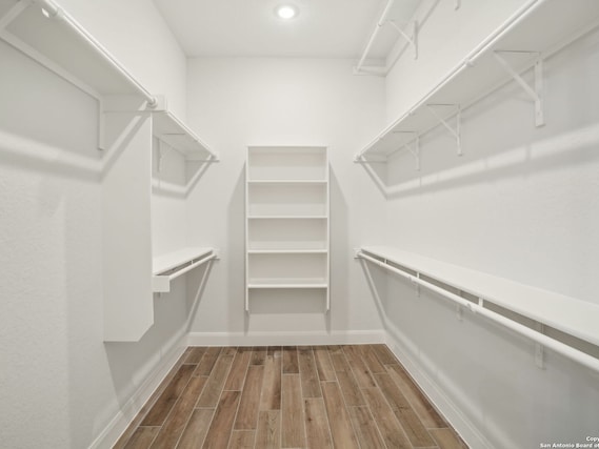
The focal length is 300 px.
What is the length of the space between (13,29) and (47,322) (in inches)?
40.1

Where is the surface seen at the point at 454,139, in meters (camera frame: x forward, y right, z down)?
(1.71, 0.88, -0.49)

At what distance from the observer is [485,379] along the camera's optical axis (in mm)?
1441

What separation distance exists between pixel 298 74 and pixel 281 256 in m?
1.71

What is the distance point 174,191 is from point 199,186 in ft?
1.04

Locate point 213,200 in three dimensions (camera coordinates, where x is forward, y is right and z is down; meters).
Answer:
(2.73, -0.80, -0.22)

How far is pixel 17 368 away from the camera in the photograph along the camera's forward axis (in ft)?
3.17

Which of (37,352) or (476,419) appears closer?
(37,352)

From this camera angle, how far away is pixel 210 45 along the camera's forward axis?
8.47 feet

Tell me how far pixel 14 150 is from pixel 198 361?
2.00m

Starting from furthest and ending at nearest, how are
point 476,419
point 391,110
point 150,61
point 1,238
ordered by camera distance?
point 391,110 → point 150,61 → point 476,419 → point 1,238

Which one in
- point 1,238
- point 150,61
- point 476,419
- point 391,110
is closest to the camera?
point 1,238

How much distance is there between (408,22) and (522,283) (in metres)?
2.01

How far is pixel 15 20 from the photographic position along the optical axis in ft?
2.93

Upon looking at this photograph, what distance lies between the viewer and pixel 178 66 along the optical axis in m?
2.52

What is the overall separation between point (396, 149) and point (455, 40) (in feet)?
3.15

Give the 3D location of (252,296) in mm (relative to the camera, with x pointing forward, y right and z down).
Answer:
(2747, -444, 667)

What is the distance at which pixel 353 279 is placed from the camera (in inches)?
111

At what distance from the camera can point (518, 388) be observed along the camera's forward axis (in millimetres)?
1239

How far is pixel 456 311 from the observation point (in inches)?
66.5

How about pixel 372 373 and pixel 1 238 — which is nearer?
pixel 1 238

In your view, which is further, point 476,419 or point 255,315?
point 255,315

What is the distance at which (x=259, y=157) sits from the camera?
2725mm
